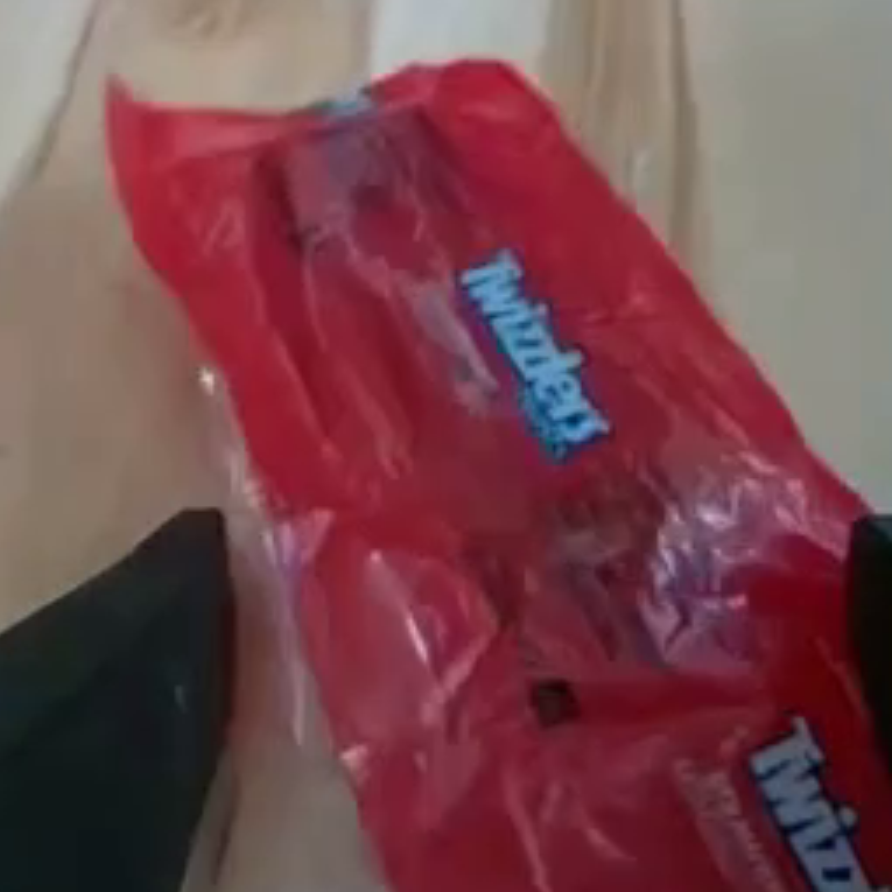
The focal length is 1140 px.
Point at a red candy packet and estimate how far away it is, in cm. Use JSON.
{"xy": [557, 512], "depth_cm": 10.1}
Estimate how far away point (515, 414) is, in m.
0.105
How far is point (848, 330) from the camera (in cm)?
12.3
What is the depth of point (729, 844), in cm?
8.7
